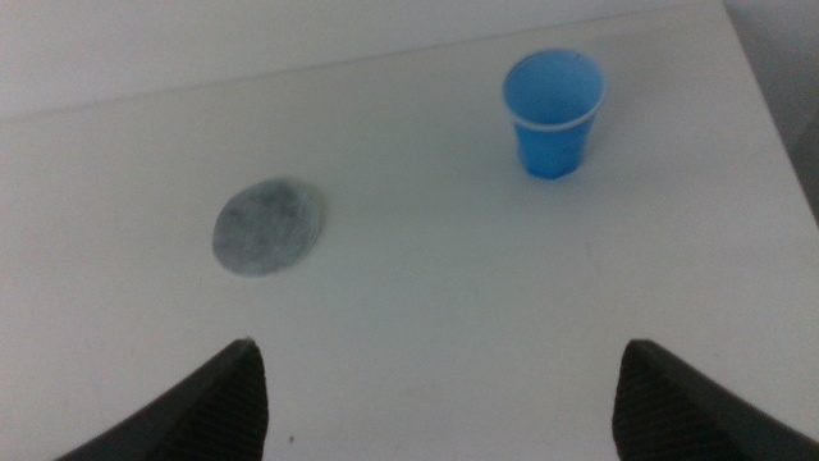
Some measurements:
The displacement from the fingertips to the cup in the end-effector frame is 99 millimeters right, 31 millimeters up and 331 millimeters forward.
